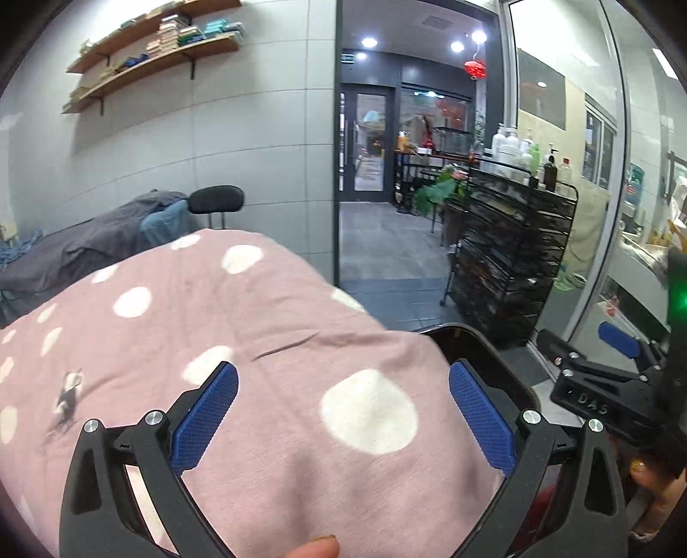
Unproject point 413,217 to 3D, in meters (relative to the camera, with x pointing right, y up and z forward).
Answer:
(1.008, 1.040, 3.692)

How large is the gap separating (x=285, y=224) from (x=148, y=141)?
0.97 meters

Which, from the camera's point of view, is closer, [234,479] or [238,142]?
[234,479]

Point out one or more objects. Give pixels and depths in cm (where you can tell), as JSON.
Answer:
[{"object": "pink polka-dot blanket", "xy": [241, 318], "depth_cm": 30.5}, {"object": "grey-covered bed", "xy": [86, 241]}]

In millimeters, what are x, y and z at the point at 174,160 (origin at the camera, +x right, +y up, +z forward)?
(-906, 683, 1064)

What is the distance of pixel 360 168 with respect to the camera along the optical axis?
411.3 cm

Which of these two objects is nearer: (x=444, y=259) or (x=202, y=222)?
(x=202, y=222)

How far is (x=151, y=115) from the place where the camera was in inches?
35.12

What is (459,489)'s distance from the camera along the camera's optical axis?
0.390 ft

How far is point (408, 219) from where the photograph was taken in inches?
141.64

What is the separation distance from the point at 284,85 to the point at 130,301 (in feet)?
3.94

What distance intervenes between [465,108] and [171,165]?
4722 millimetres

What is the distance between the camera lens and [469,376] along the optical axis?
0.09 metres

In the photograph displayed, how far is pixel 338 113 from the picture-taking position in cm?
108.0

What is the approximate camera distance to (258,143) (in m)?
1.11

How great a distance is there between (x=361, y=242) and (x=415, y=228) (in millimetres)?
916

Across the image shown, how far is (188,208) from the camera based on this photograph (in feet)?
3.55

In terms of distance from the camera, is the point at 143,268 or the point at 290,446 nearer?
the point at 290,446
